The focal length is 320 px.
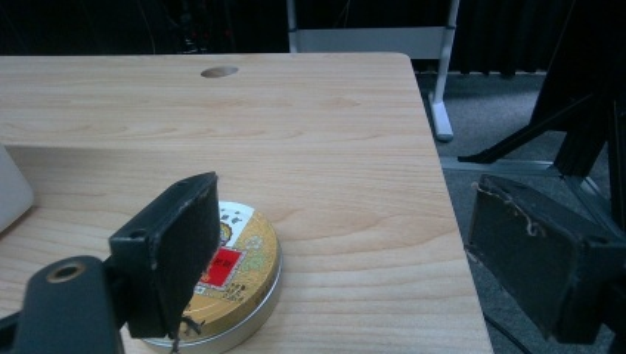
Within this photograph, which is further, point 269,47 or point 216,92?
point 269,47

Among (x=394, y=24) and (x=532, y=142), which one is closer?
(x=532, y=142)

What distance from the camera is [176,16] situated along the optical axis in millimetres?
1719

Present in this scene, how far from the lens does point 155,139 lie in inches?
11.06

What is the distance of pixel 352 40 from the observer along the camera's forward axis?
5.378ft

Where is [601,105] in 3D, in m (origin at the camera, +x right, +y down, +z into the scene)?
(0.909, -0.224, 1.002)

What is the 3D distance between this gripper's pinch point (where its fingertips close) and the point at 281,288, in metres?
0.066

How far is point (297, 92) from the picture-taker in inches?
14.00

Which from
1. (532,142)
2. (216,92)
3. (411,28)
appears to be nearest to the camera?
(216,92)

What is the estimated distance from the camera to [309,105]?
0.324 meters

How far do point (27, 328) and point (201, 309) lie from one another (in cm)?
7.6

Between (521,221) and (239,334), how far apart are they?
0.352ft

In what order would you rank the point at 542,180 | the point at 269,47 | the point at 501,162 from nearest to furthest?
1. the point at 542,180
2. the point at 501,162
3. the point at 269,47

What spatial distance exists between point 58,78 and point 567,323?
1.870 feet

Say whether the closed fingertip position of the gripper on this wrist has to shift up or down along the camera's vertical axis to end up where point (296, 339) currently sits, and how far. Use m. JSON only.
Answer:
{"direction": "down", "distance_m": 0.061}

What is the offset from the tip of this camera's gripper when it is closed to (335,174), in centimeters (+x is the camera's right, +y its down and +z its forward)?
(0.8, -0.8, 11.3)

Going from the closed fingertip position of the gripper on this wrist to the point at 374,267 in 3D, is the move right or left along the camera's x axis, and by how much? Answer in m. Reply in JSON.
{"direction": "right", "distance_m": 0.022}

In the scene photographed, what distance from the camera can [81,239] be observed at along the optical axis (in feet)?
0.604

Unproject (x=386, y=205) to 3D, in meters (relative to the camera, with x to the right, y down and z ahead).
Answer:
(0.045, 0.018, 0.197)

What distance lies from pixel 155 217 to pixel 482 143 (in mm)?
1617

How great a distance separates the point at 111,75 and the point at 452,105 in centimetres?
175.4

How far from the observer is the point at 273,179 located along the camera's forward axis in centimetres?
22.4

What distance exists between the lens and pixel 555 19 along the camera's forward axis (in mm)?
1935

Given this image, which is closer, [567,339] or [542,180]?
[567,339]

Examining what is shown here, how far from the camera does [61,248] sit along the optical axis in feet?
0.588

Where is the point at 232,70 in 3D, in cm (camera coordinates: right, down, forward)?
(-10.8, -14.4, 43.2)

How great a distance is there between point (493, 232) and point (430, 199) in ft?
0.394
